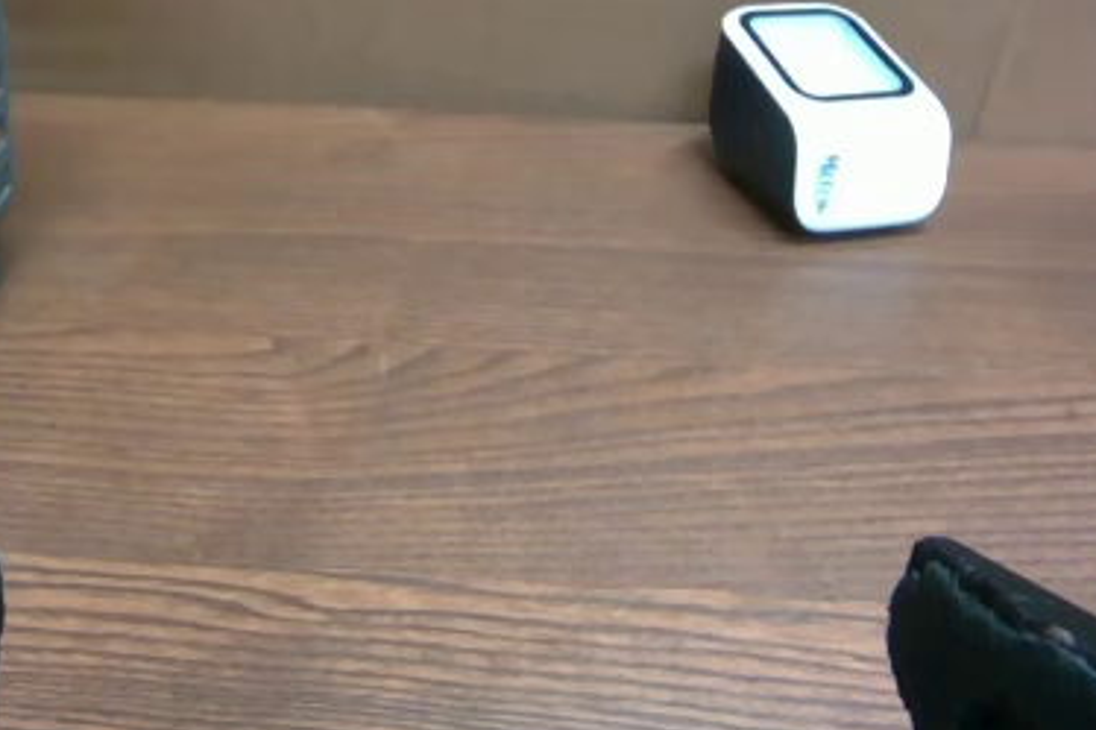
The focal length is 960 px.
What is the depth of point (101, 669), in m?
0.270
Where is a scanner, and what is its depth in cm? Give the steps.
Position in the image: (827, 121)
Endpoints: (710, 121), (950, 121)
Span in the image = 950 − 710 = 240 px
True span ≈ 12.3 cm
Distance from the camera = focal length × true span ÷ span in the image = 960 × 12.3 ÷ 240 = 49.2 cm
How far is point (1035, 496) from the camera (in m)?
0.338
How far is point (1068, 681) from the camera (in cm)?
7.0
